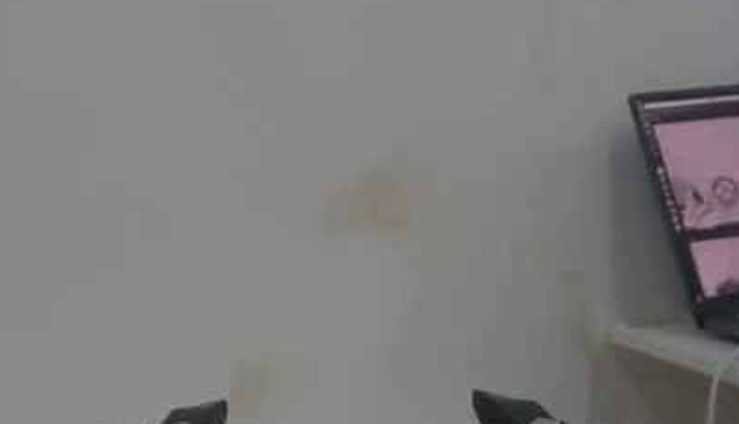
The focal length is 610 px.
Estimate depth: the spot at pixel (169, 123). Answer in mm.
606 mm.

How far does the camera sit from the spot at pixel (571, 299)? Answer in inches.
27.0 in.

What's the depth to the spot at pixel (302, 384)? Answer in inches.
24.7 in.

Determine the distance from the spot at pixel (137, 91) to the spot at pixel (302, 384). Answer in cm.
34.1 cm.

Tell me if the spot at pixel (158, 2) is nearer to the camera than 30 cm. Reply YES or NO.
NO.

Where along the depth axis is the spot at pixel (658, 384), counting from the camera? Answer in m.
0.699 m.

